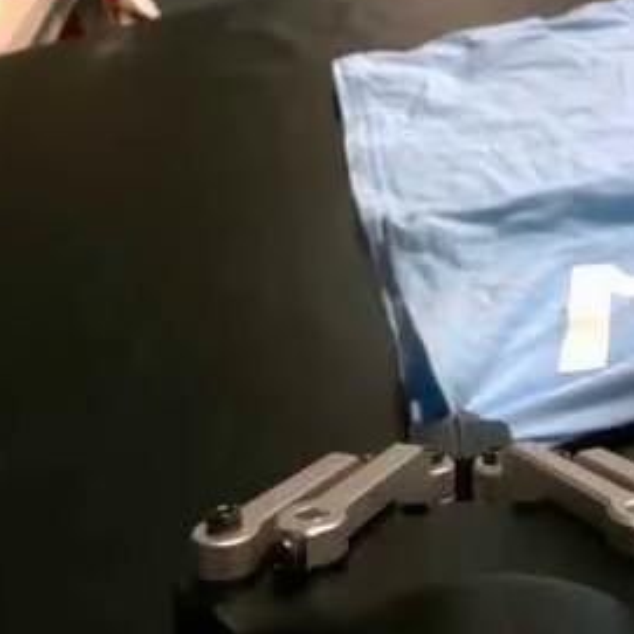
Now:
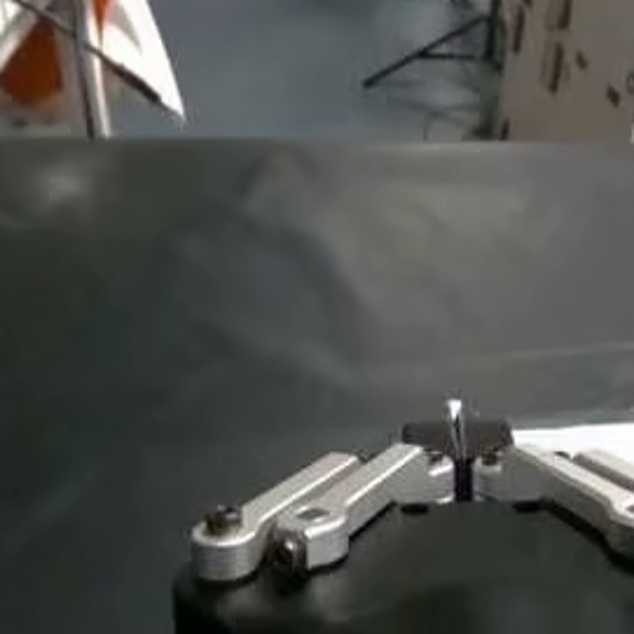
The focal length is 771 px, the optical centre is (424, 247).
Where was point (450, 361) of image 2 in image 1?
[349, 54]
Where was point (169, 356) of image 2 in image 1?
[191, 89]
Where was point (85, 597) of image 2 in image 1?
[166, 163]
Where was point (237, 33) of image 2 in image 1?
hidden
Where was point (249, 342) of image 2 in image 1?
[234, 75]
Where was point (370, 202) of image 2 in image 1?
[301, 7]
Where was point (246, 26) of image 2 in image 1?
hidden
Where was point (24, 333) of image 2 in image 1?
[110, 100]
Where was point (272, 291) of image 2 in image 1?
[245, 54]
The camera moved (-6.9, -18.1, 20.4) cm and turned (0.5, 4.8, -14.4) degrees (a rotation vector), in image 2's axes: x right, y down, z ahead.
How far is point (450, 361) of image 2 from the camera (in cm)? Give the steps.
Match in image 1: (349, 54)
Lens distortion: small
With the camera's turn undone = (349, 54) rotated by (-0.5, -4.8, 14.4) degrees = (334, 39)
Parallax in y = 39 - 361 = -322 px
Pixels from centre = 39 - 247 = -208 px
Depth = (focal length · move down - pixels from centre · move ahead) / parallax = (771 · (-18.1) - (-208) · 20.4) / (-322) = (-13955.1 - (-4243.2)) / (-322) = -9711.9 / (-322) = 30.2 cm
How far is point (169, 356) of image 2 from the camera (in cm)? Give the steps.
Match in image 1: (191, 89)
Lens distortion: small
With the camera's turn undone = (191, 89) rotated by (-0.5, -4.8, 14.4) degrees = (167, 29)
Parallax in y = 29 - 356 = -327 px
Pixels from centre = 29 - 247 = -218 px
Depth = (focal length · move down - pixels from centre · move ahead) / parallax = (771 · (-18.1) - (-218) · 20.4) / (-327) = (-13955.1 - (-4447.2)) / (-327) = -9507.9 / (-327) = 29.1 cm
